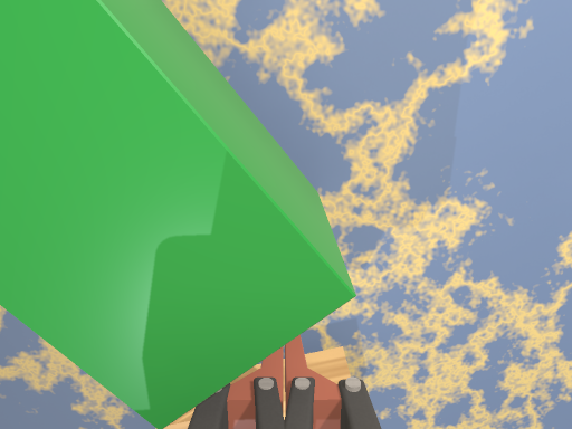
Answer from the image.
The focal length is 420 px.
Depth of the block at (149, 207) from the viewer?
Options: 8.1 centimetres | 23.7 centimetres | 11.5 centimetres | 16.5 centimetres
8.1 centimetres
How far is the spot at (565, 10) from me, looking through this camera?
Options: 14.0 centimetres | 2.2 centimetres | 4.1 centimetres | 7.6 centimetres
14.0 centimetres
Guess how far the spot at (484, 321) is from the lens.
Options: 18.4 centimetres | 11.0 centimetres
18.4 centimetres
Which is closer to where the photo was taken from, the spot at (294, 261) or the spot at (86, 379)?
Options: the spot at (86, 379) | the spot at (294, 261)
the spot at (294, 261)
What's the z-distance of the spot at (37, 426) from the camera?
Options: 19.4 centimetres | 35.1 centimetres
19.4 centimetres
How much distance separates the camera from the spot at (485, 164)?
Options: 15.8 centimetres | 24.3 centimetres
15.8 centimetres
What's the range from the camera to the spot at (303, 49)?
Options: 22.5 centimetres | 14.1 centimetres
14.1 centimetres
